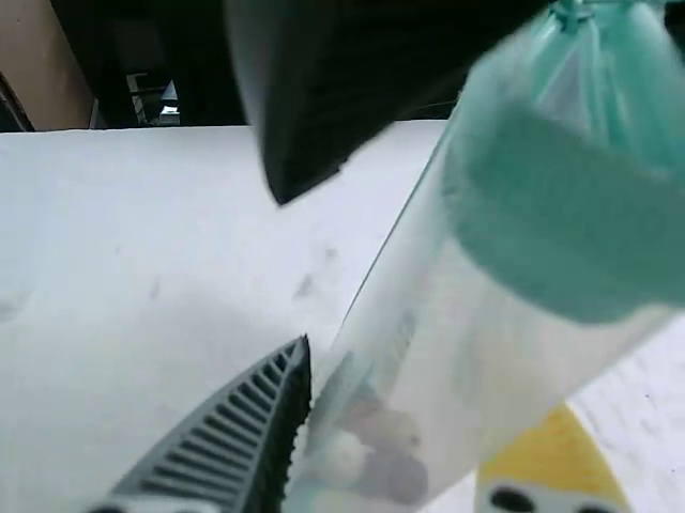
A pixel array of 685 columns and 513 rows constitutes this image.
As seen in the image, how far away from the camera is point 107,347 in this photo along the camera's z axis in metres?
0.267

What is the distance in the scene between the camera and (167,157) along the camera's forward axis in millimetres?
406

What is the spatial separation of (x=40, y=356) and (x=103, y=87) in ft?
4.057

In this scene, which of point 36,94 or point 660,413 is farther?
point 36,94

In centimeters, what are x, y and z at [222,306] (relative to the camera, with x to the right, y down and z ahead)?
(-7.4, 3.0, 29.4)

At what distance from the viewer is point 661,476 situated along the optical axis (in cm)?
23.6

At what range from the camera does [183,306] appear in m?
0.292

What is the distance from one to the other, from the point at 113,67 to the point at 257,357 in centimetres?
139.9

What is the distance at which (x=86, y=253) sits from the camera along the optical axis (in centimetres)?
31.8

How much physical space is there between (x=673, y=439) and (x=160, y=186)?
1.218 feet

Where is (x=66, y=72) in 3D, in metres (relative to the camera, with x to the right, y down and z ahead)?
(-0.619, -0.415, 1.084)

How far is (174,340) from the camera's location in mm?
274

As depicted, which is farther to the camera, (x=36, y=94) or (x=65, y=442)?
(x=36, y=94)

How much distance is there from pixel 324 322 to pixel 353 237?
81mm

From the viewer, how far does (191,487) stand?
0.261 ft

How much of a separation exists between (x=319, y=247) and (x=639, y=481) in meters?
0.224

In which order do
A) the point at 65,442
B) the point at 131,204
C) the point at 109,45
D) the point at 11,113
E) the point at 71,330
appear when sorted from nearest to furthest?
the point at 65,442, the point at 71,330, the point at 131,204, the point at 11,113, the point at 109,45

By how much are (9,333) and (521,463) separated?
284 mm

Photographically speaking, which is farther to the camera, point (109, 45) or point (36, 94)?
point (109, 45)

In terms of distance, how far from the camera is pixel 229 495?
0.079 meters

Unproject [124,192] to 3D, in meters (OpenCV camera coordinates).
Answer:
(-0.166, -0.049, 0.367)

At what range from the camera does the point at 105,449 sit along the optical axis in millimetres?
227

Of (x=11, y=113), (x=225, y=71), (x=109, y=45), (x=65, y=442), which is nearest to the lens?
(x=65, y=442)
